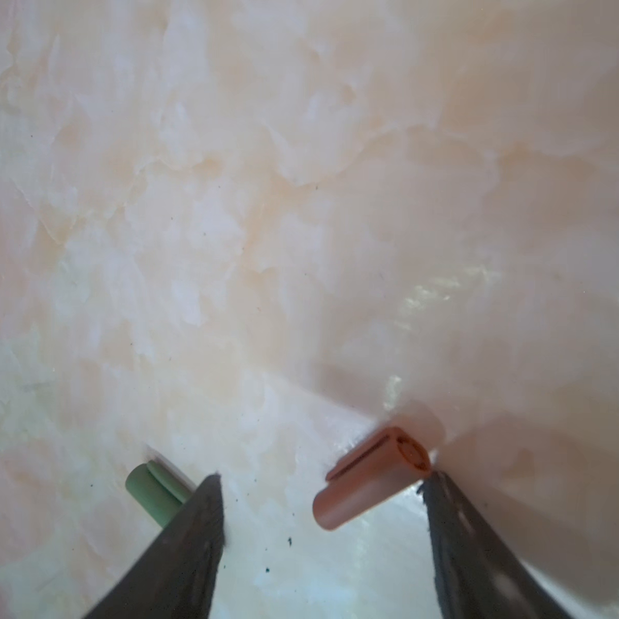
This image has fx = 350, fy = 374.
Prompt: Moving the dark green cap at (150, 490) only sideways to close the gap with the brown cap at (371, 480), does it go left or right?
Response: right

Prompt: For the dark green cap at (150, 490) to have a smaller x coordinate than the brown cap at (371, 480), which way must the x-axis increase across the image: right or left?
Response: right

